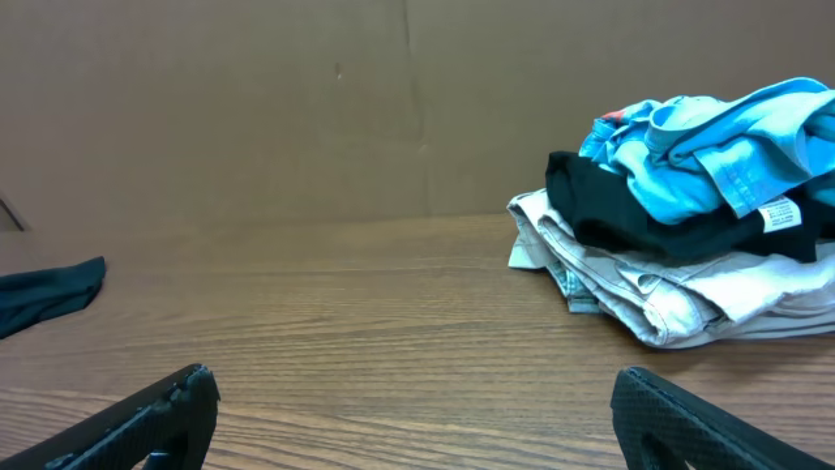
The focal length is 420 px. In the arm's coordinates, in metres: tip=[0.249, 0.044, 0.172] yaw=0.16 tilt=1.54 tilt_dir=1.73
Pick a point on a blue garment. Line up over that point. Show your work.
Blue garment: pixel (706, 152)
Spot straight below the gripper: below the picture
Gap right in the picture: about 0.205 m
Gap up in the picture: about 0.225 m
Picture right, in the arm's axes = (cos(yaw), sin(yaw)) = (cos(0.16), sin(0.16)) = (0.987, 0.159)
Picture up, in the arm's axes = (-sin(yaw), cos(yaw)) = (-0.159, 0.987)
Move = gap right * picture right + gap up * picture up = 0.205 * (0.987, 0.159) + 0.225 * (-0.159, 0.987) = (0.167, 0.255) m
New position = tip + move = (0.249, 0.044) + (0.167, 0.255) = (0.416, 0.299) m
Length of the move = sqrt(0.167^2 + 0.255^2) = 0.305 m
Lined up before moving (within 0.02 m)? 0.305 >= 0.02, so no
